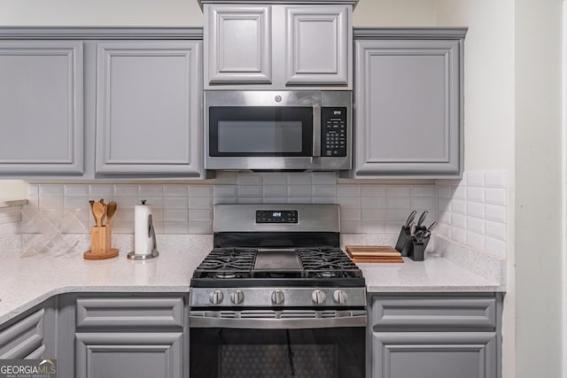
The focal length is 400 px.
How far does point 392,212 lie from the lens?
7.68 feet

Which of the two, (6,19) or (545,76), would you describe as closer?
(545,76)

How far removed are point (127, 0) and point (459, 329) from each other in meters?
2.48

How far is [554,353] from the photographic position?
1.57 meters

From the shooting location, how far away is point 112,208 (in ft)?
7.29

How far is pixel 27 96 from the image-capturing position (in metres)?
1.94

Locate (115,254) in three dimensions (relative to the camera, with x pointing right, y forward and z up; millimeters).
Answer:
(-926, 2182, -362)

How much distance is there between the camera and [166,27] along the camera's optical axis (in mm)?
1927

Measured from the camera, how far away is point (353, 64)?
196cm

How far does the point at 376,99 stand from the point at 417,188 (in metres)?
0.66

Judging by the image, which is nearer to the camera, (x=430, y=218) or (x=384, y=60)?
(x=384, y=60)

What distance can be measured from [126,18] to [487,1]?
193 centimetres

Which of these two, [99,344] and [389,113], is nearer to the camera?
[99,344]

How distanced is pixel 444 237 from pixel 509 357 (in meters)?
0.72

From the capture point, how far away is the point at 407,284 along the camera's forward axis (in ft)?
5.38

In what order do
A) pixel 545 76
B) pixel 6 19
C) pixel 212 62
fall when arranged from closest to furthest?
pixel 545 76
pixel 212 62
pixel 6 19

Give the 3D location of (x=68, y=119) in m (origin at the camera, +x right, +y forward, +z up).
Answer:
(-1.06, 1.95, 0.35)

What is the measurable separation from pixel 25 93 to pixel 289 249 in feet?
5.13

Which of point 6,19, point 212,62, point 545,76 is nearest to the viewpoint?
point 545,76

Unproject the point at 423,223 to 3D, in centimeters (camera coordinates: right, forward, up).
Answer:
(84, 236, -21)

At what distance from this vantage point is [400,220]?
2342 mm

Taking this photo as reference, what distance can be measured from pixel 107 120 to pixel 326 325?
1.41m

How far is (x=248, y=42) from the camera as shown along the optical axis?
1908 mm
